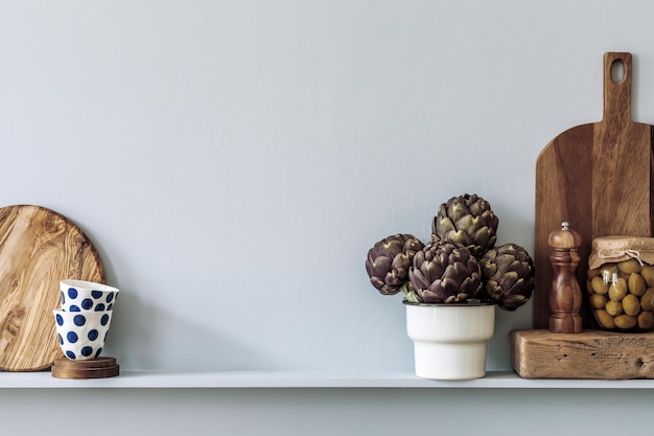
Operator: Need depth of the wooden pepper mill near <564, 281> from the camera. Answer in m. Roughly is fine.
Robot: Roughly 1.95m from the viewpoint.
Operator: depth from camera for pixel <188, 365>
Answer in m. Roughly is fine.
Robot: Its depth is about 2.04m.
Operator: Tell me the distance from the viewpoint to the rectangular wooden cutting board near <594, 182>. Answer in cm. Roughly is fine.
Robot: Somewhere near 201cm.
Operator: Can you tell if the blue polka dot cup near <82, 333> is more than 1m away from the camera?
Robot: yes
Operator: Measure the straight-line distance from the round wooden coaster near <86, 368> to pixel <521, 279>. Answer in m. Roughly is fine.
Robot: About 0.66m.
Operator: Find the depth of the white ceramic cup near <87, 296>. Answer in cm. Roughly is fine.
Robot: Estimated at 194cm.
